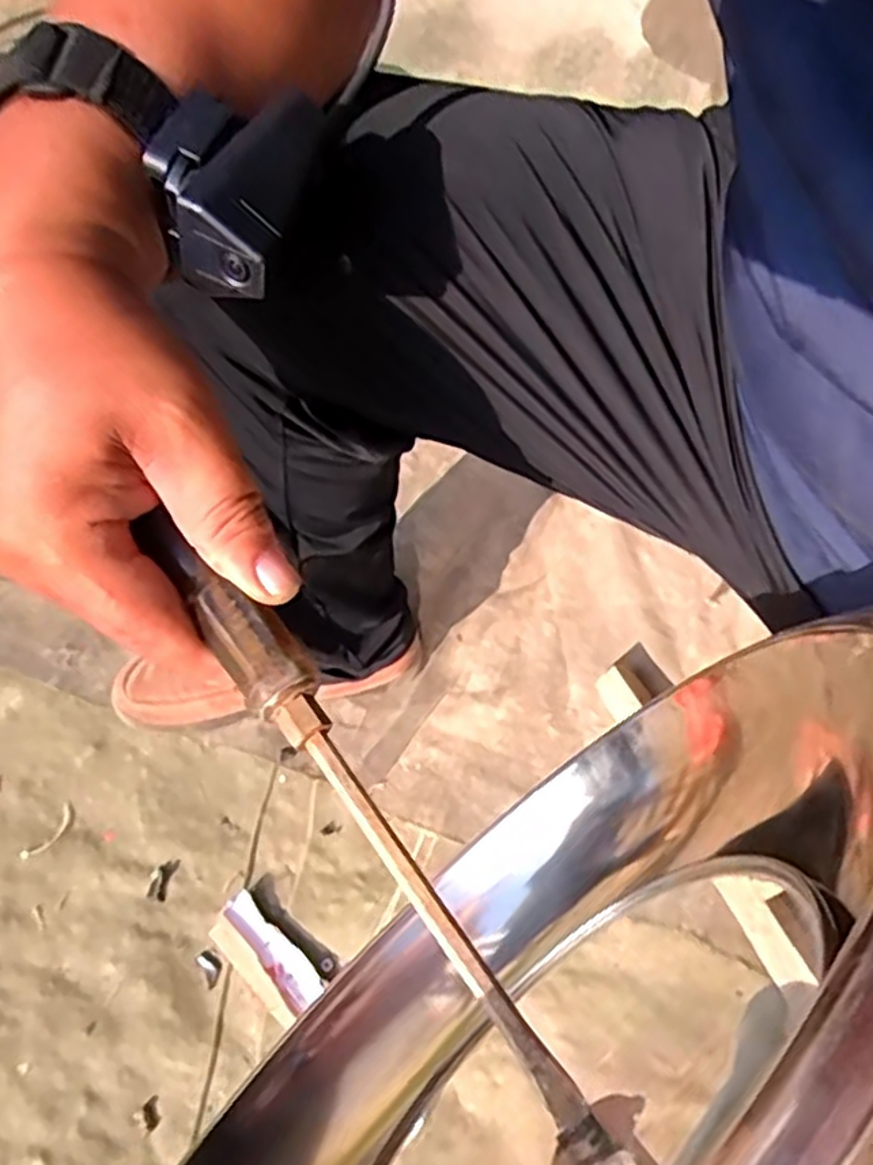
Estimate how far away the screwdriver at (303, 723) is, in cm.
23.1
